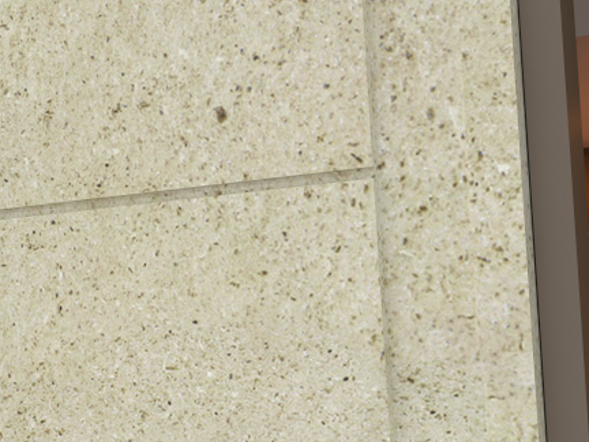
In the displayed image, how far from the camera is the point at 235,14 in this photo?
202cm

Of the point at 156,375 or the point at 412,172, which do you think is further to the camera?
the point at 156,375

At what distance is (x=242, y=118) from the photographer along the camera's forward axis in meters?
2.01

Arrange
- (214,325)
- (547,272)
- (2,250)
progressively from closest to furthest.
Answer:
(547,272) → (214,325) → (2,250)

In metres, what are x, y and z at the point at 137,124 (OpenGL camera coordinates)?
(-0.27, 0.16, -2.08)

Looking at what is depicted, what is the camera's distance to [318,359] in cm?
193

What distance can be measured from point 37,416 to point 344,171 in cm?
71

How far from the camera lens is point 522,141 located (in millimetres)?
1879

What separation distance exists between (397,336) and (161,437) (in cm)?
45

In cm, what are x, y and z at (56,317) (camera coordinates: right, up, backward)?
(-42, -17, -213)

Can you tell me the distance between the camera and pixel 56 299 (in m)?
2.13

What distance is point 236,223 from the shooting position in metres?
2.00

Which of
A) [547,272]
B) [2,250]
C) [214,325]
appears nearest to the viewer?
[547,272]

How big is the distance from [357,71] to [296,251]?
30 cm

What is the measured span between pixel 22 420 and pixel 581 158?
3.51 feet

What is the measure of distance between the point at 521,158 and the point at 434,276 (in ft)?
0.74

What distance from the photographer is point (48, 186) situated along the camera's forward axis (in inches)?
84.5

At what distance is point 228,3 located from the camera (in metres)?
2.03

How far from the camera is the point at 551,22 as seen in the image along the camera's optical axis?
1.90 metres

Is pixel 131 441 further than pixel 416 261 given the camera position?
Yes

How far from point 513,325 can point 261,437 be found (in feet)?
1.48

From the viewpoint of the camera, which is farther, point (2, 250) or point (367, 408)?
point (2, 250)

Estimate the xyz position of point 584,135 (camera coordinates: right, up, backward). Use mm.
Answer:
(1920, 561, -8044)
